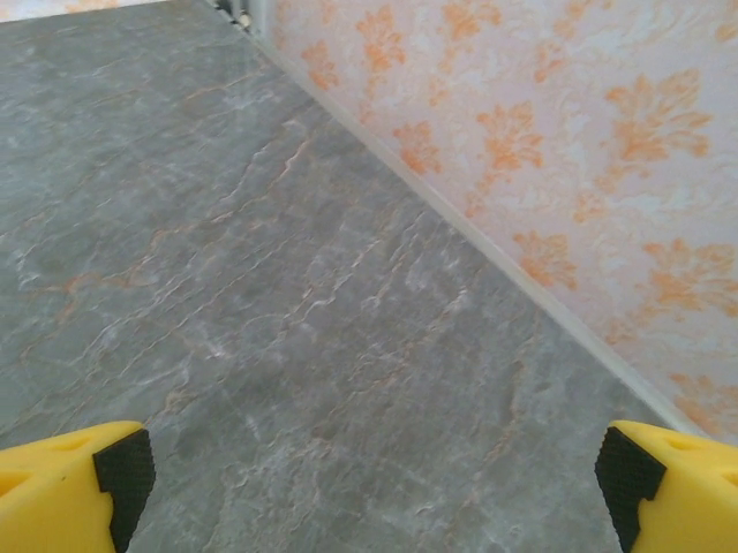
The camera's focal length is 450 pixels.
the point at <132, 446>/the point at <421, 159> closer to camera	The point at <132, 446>
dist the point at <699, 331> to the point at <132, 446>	310 millimetres
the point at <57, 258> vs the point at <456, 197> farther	The point at <456, 197>
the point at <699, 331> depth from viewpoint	274 millimetres
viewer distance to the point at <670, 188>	253 millimetres
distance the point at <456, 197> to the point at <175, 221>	225 millimetres
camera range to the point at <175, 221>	261 millimetres
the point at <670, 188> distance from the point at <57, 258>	336 millimetres
